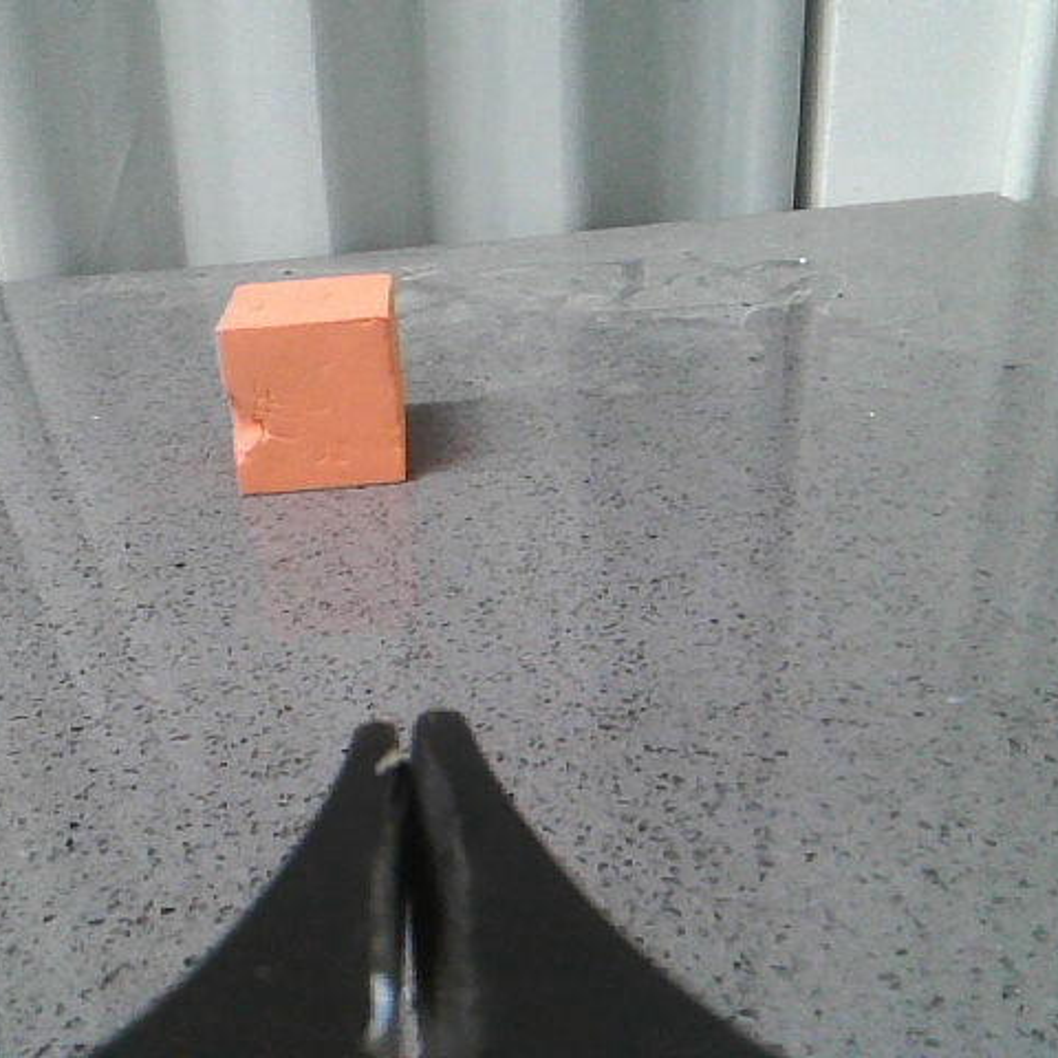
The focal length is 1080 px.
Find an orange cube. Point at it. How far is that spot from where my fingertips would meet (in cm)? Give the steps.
Where the fingertips would meet: at (432, 801), depth: about 11.7 cm
Orange cube: at (311, 364), depth: about 36.7 cm
Ahead = object depth - fingertip depth = 36.7 - 11.7 = 25.0 cm
Right of the fingertips: about -3.5 cm
Down from the fingertips: about -7.9 cm
Distance = sqrt(ahead^2 + right^2 + down^2) = sqrt(25.0^2 + (-3.5)^2 + (-7.9)^2) = 26.5 cm
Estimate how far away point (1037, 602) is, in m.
0.28
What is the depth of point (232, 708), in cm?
27.4
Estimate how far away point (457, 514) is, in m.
0.36
